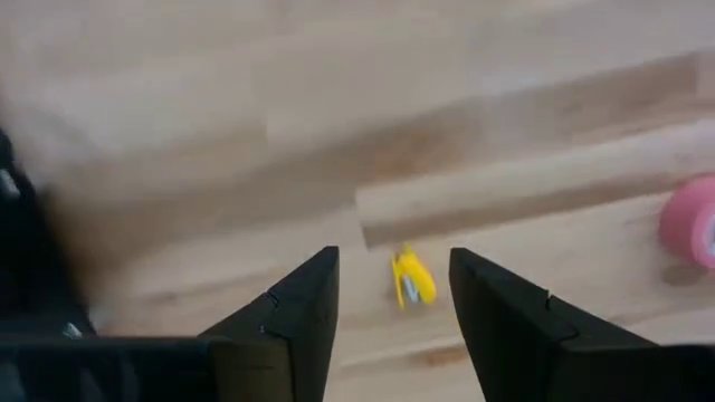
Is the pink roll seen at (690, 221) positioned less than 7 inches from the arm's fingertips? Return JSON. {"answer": false}
